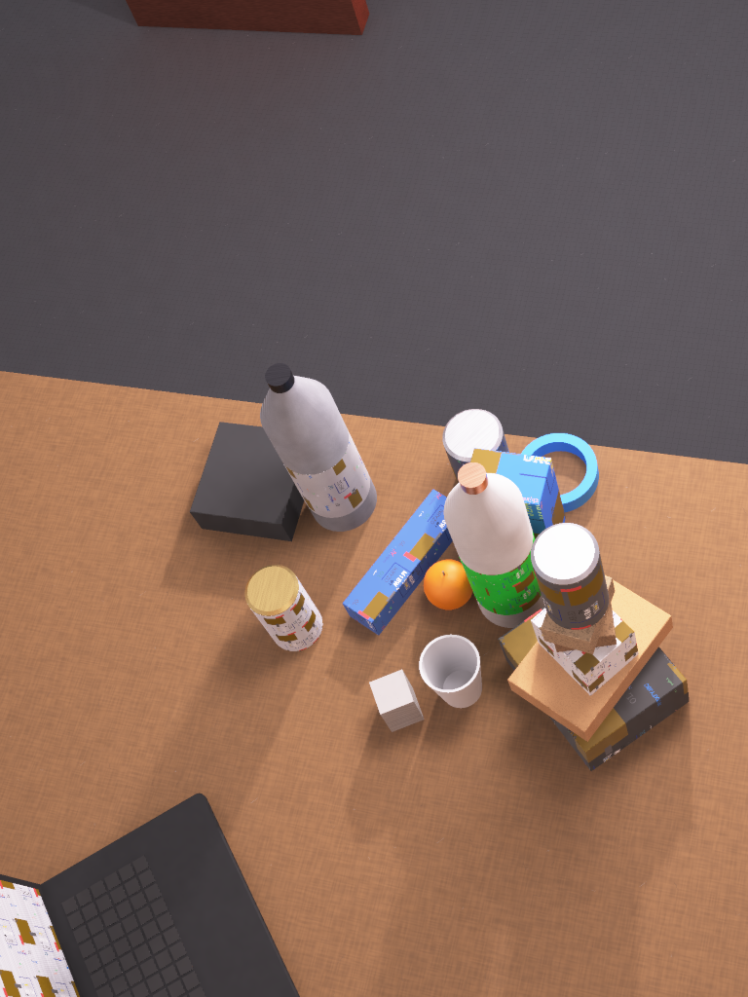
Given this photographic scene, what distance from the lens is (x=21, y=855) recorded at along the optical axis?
1804 millimetres

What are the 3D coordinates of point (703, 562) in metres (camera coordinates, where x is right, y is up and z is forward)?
(0.394, -0.076, 1.783)

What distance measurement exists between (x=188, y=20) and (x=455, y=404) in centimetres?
132.3

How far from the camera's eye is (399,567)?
1.82 metres

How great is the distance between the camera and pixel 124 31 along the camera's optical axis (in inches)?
146.73

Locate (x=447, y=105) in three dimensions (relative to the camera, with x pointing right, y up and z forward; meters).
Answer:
(0.167, 0.890, 3.381)

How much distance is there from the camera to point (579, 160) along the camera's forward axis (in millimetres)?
3227

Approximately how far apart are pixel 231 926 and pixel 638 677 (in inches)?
21.27

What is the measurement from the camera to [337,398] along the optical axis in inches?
121.33

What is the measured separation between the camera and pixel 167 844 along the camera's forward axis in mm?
1756

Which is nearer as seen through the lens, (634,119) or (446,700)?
(446,700)

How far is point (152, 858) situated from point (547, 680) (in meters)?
0.52

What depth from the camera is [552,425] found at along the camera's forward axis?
115.75 inches

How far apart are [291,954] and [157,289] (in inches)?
76.88

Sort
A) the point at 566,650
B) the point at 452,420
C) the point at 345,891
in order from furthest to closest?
the point at 452,420, the point at 345,891, the point at 566,650

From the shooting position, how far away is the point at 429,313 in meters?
3.13

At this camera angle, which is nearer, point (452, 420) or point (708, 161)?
point (452, 420)

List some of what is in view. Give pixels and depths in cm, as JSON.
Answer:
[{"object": "block", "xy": [396, 700], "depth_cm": 172.0}]
